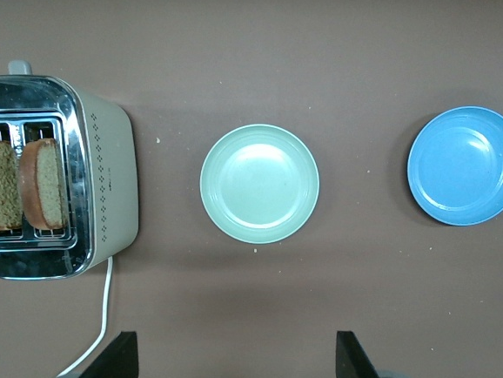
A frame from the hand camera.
If I widen the canvas only on the side opposite where the toaster lies relative to the gripper, do I extend the right or left edge?
[a] left [b] right
Answer:
b
When the gripper slides sideways to push the toaster, which side of the gripper leads, right or left, from the camera's view?
[a] left [b] right
Answer:
a
